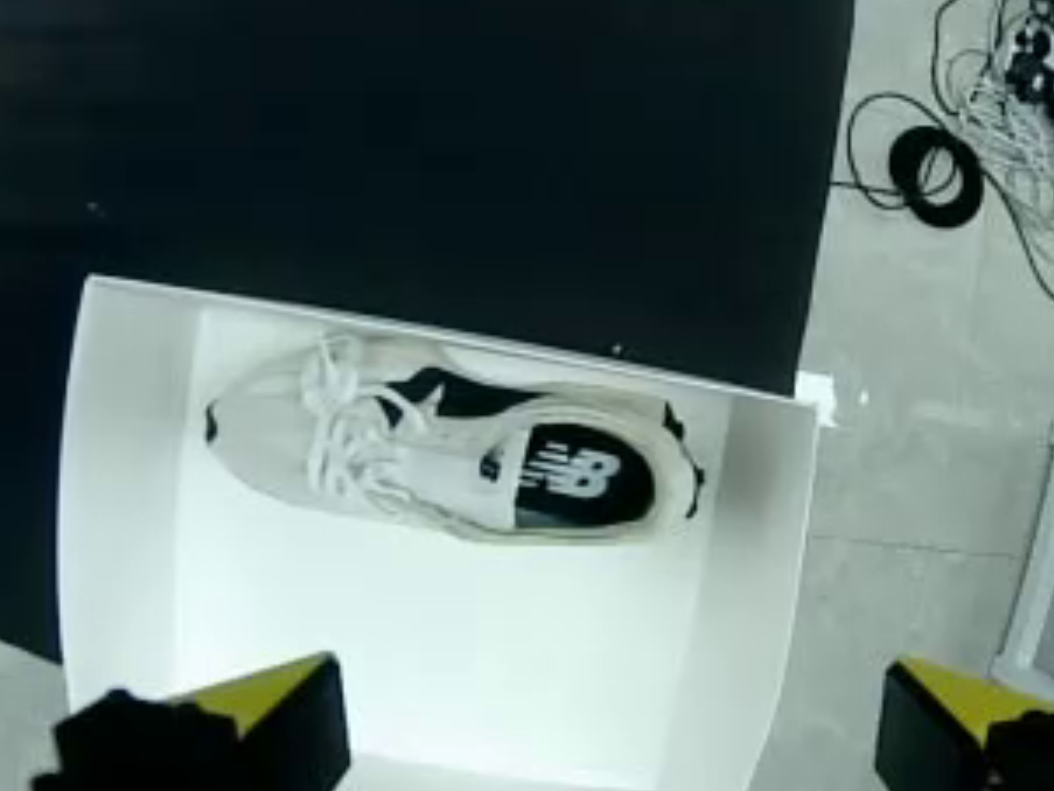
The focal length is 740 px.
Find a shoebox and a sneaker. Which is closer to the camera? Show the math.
Shoebox: at (562, 708), depth ~ 48.2 cm
Sneaker: at (383, 428), depth ~ 38.4 cm
Compare the depths: 38.4 < 48.2
Answer: sneaker
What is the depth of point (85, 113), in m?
0.425
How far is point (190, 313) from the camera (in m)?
0.429
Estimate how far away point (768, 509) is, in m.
0.386
